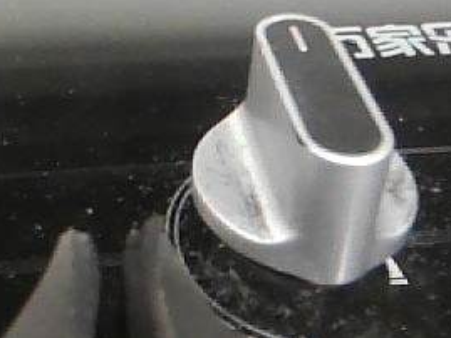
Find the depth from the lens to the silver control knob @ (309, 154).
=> ~13.9 cm
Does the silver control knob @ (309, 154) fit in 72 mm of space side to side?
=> yes
